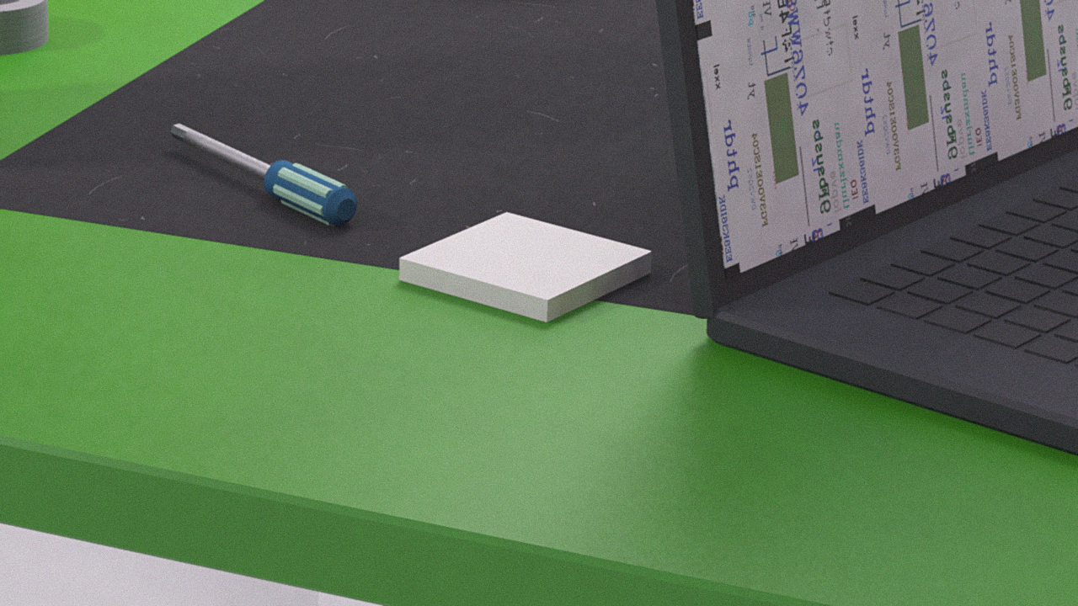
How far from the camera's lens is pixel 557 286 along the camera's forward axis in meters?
1.134

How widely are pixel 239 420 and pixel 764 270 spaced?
197 mm

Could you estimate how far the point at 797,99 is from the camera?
1.137 meters

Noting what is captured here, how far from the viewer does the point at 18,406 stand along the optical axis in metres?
1.043

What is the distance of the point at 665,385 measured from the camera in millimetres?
1076

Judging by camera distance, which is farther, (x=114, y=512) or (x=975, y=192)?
(x=975, y=192)

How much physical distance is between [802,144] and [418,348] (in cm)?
15.3

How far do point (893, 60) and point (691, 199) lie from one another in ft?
0.401

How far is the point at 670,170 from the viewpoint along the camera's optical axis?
50.39 inches

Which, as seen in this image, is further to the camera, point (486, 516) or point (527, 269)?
point (527, 269)

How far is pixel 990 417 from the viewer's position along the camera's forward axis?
3.436 ft

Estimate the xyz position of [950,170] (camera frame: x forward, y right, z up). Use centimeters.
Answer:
(121.3, 14.9, 4.8)

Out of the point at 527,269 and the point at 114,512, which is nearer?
the point at 114,512

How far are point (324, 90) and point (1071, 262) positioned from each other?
1.136 ft

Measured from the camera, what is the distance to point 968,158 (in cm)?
122.2

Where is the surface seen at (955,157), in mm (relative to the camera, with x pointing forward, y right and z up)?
(1215, 151, 53)

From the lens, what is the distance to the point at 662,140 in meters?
1.314
